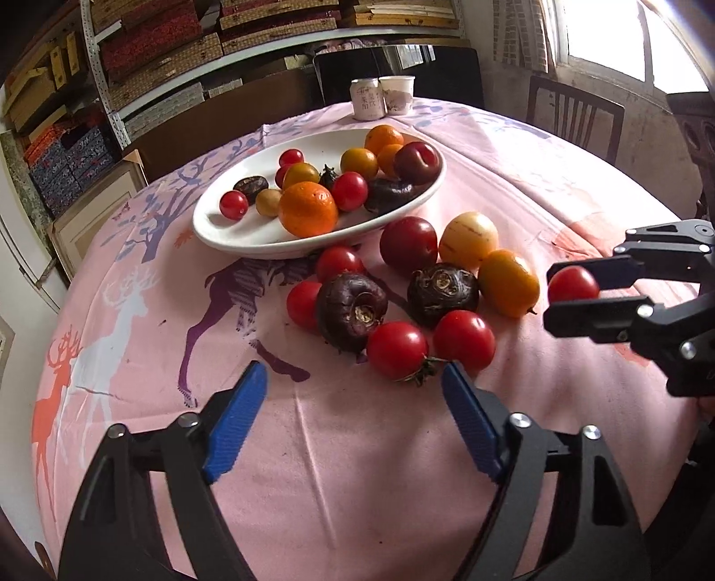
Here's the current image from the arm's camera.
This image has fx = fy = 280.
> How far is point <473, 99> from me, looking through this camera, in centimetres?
About 116.8 cm.
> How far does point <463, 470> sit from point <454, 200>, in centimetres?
About 22.2 cm.
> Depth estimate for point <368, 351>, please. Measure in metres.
About 0.128 m.
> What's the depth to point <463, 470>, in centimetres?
About 9.7 cm.
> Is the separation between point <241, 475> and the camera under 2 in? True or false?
False.
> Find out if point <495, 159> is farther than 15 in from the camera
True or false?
False.
